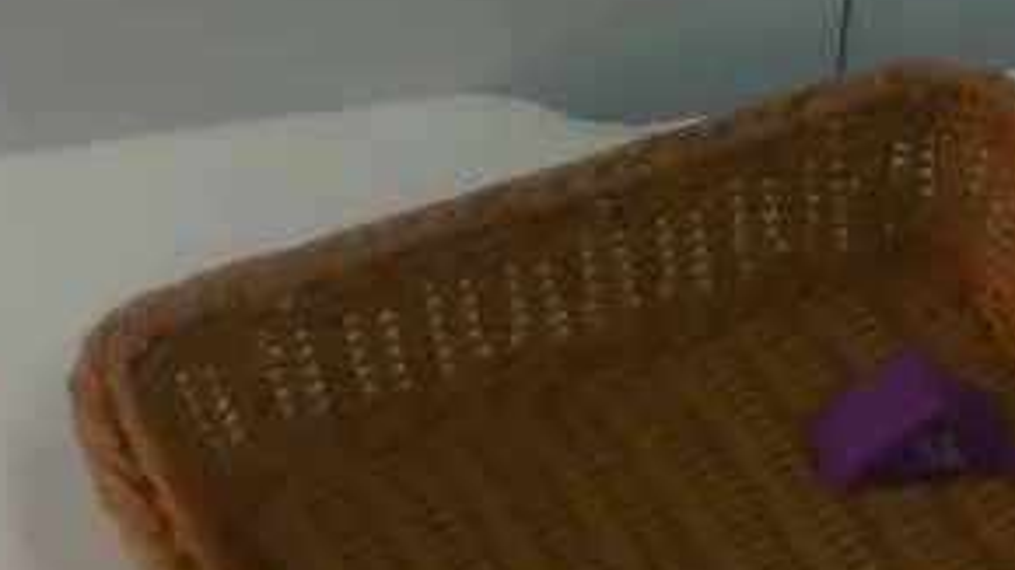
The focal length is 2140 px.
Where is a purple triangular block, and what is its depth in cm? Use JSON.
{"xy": [911, 424], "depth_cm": 61.0}
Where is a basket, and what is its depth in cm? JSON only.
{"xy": [460, 487], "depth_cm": 61.4}
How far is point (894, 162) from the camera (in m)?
0.676
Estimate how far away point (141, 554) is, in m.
0.518
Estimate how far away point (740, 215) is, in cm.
65.6
